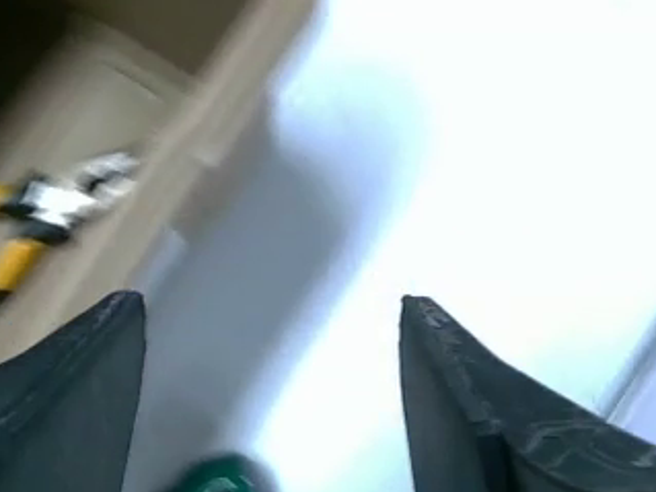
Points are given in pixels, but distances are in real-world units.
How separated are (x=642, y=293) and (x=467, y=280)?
0.270 ft

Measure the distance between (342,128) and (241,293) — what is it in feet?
0.304

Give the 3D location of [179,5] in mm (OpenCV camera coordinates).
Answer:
(-56, -91, 300)

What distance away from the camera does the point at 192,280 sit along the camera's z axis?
14.84 inches

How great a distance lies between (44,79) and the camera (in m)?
0.386

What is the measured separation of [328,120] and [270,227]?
0.059m

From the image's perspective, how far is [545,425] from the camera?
0.087 m

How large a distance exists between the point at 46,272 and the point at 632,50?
0.303 metres

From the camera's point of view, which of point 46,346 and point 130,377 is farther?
point 130,377

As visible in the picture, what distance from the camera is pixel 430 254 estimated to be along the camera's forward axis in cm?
38.3

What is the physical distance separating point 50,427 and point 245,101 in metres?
0.142

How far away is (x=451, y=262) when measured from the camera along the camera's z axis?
1.257 feet

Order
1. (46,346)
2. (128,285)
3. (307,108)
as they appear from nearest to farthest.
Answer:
(46,346), (128,285), (307,108)

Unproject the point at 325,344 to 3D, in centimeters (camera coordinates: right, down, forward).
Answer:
(-0.1, 4.5, 37.6)

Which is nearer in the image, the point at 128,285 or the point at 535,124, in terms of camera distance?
the point at 128,285

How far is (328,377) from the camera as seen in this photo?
0.374 m

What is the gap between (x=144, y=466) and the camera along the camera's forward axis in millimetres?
365

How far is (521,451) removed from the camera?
0.078 meters

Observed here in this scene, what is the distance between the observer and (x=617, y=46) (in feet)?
1.316

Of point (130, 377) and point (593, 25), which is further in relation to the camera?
point (593, 25)

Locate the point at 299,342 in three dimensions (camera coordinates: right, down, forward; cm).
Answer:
(-1.3, 4.4, 37.5)

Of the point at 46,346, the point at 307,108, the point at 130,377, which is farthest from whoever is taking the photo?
the point at 307,108

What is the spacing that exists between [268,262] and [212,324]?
1.52 inches
